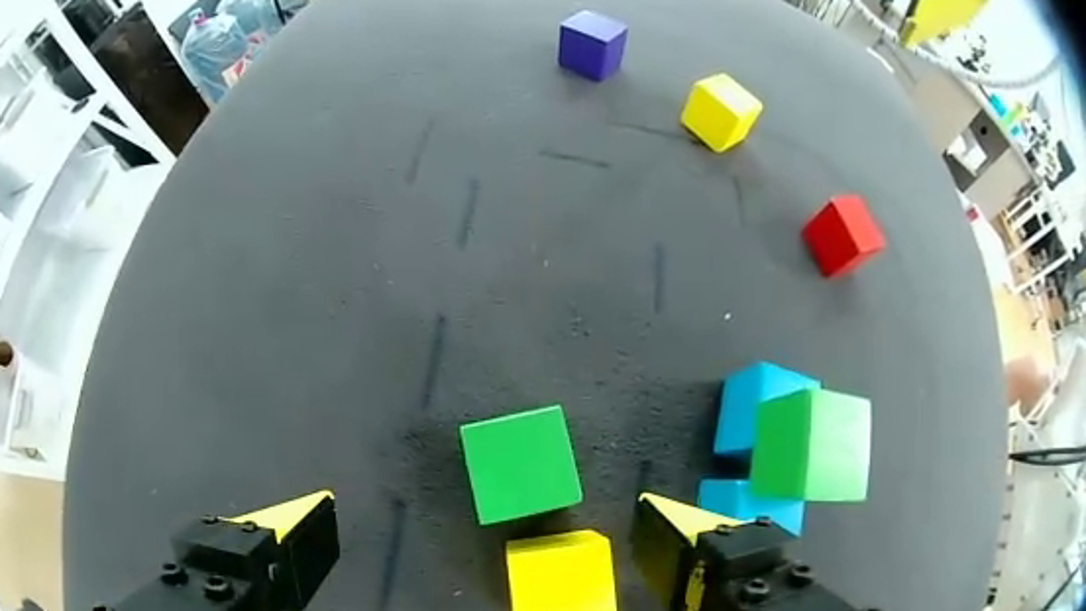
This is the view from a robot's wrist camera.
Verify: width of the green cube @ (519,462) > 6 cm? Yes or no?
No.
